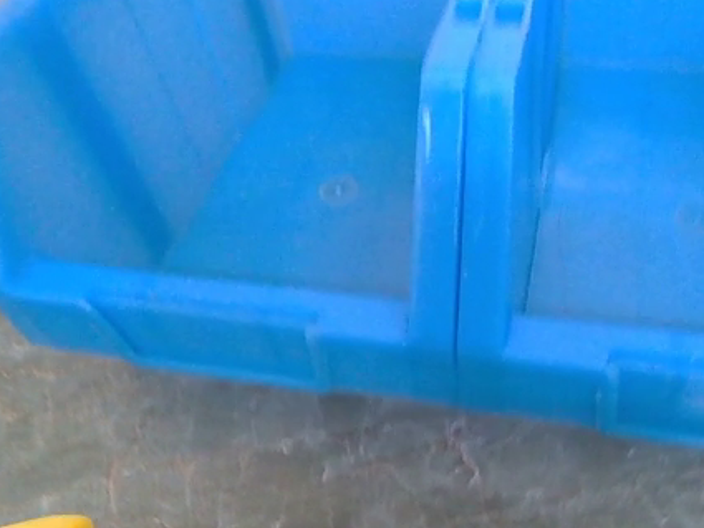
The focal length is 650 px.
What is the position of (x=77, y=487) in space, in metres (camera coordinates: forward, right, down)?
(0.223, -0.092, 0.076)

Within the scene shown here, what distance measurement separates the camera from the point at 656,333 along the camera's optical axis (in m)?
0.159

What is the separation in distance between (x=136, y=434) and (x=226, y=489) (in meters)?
0.042

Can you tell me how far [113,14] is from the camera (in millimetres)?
249

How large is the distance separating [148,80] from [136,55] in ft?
0.034

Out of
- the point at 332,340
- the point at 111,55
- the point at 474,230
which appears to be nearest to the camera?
the point at 474,230

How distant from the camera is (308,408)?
22.8cm

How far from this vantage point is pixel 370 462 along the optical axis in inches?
8.26

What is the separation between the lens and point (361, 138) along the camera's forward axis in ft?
1.057

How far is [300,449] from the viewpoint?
0.218m

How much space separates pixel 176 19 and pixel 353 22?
10.8 cm

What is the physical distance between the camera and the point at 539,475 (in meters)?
0.196

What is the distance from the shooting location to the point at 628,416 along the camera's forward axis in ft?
0.560

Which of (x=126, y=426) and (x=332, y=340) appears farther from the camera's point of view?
(x=126, y=426)

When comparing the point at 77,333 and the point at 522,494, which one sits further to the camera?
the point at 77,333

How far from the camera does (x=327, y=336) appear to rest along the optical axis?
180 millimetres

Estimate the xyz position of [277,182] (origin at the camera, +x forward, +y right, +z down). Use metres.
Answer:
(0.309, -0.034, -0.037)

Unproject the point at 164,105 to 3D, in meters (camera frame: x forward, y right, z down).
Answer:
(0.279, -0.076, -0.065)

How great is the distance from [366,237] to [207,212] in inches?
3.01

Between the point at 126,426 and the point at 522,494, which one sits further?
the point at 126,426

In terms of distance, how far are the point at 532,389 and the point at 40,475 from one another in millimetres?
170

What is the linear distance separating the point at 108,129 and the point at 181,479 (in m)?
0.128

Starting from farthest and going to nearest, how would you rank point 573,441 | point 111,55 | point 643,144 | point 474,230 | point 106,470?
point 643,144 > point 111,55 > point 106,470 > point 573,441 > point 474,230
